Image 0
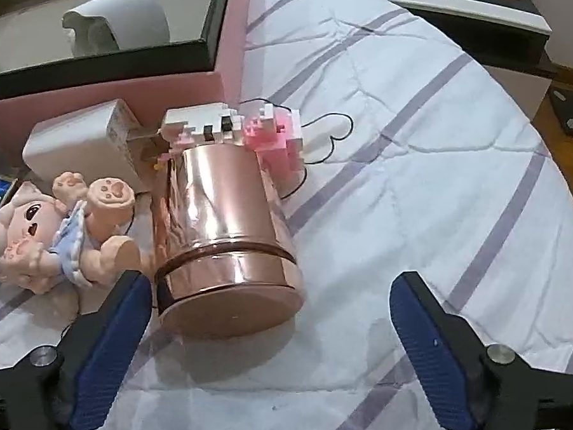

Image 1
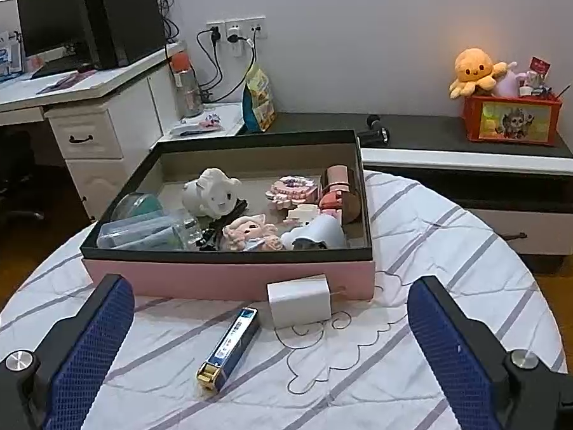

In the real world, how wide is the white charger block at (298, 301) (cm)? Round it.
5
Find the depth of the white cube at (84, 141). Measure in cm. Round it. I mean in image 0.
14
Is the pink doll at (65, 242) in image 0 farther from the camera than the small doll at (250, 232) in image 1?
nope
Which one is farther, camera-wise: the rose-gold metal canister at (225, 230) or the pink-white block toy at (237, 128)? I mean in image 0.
pink-white block toy
